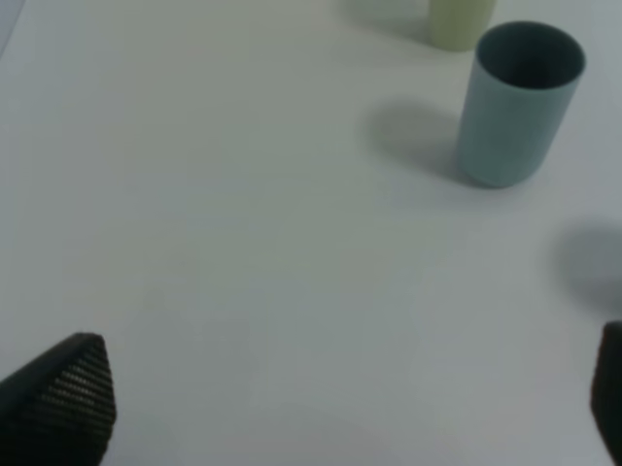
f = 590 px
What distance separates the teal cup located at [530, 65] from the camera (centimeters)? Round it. 43 centimeters
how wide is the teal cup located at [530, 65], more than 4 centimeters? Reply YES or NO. YES
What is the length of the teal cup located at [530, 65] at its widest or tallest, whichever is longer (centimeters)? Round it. 12 centimeters
